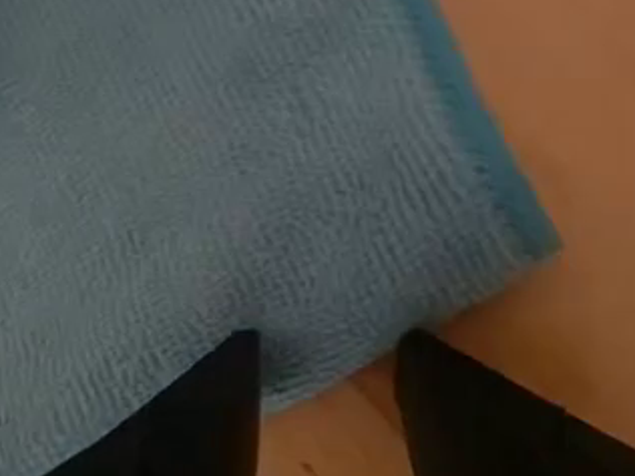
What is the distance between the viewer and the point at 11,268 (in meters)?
0.120

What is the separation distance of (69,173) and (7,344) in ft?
0.112

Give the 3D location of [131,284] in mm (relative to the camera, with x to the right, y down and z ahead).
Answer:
(-33, 8, 115)

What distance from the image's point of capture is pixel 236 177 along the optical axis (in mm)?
111

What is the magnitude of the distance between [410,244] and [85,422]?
0.066 m

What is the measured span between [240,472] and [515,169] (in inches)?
2.43

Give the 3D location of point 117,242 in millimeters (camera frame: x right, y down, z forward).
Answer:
(-36, 1, 116)

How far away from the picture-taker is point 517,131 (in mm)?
106

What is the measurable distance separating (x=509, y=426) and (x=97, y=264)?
7.7cm

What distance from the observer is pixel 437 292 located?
10.5 cm

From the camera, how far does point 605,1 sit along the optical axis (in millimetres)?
105

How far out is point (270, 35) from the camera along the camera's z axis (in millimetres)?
112

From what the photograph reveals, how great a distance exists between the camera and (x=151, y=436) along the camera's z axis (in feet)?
0.220

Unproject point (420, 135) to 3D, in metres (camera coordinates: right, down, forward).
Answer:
(0.016, -0.016, 0.106)

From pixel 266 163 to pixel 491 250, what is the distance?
0.039 metres

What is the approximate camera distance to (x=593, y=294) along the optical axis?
0.338 ft

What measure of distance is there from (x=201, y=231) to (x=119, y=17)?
0.140 ft

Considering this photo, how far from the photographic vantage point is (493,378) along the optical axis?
0.280 ft
